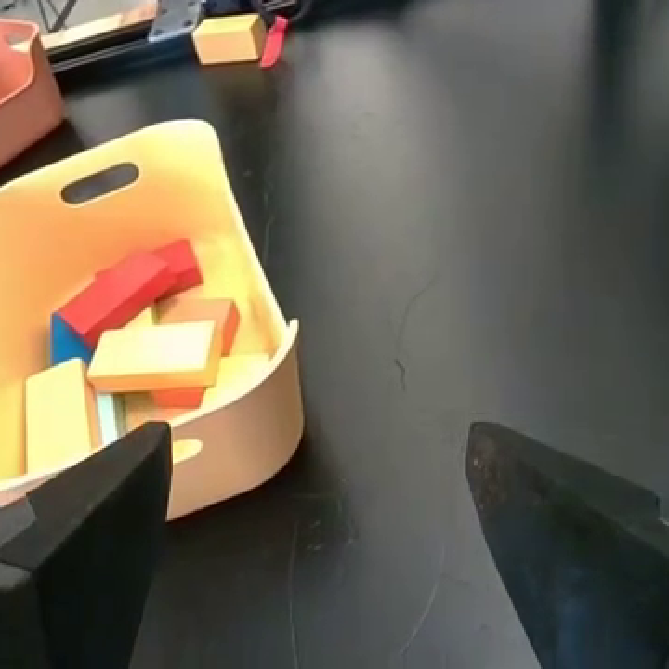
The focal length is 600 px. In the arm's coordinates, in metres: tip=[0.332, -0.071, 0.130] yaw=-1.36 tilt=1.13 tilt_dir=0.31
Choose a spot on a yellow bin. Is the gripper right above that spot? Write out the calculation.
Yellow bin: at (4, 335)
Spot straight below the gripper: (388, 664)
Error right in the picture ≈ -0.170 m
Error up in the picture ≈ 0.155 m
Picture right, in the arm's axes = (cos(yaw), sin(yaw)) = (cos(-1.36), sin(-1.36)) = (0.209, -0.978)
Picture up, in the arm's axes = (-sin(yaw), cos(yaw)) = (0.978, 0.209)
Move = error right × picture right + error up × picture up = -0.170 × (0.209, -0.978) + 0.155 × (0.978, 0.209) = (0.116, 0.199) m
Goal = tip + move = (0.332, -0.071) + (0.116, 0.199) = (0.448, 0.128) m
Distance to move = √(0.116² + 0.199²) = 0.230 m
Lined up (within 0.02 m)? 0.230 ≥ 0.02, so no
